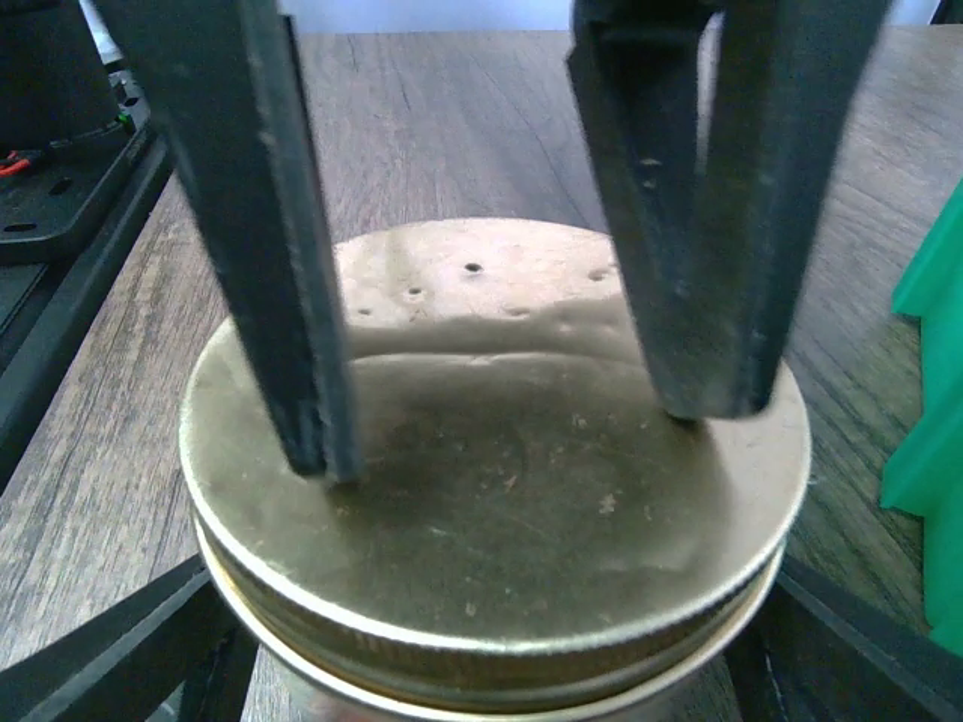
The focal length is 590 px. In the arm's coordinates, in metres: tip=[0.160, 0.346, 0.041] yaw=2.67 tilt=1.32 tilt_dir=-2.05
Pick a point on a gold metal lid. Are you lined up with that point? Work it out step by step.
Gold metal lid: pixel (539, 542)
Where the gripper would land, going straight down: (488, 572)
Error right in the image: about 0.003 m
Error up in the image: about -0.017 m (measured parallel to the ground, though from here the point appears above the landing spot)
Image right, in the arm's axes = (cos(yaw), sin(yaw)) = (cos(2.67), sin(2.67)) = (-0.891, 0.454)
Image up, in the arm's axes = (-sin(yaw), cos(yaw)) = (-0.454, -0.891)
Move = error right * image right + error up * image up = 0.003 * (-0.891, 0.454) + (-0.017) * (-0.454, -0.891) = (0.005, 0.017) m
Target = tip + move = (0.160, 0.346) + (0.005, 0.017) = (0.165, 0.363) m
Length of the move = sqrt(0.005^2 + 0.017^2) = 0.018 m
Lined up (within 0.02 m)? 0.018 < 0.02, so yes
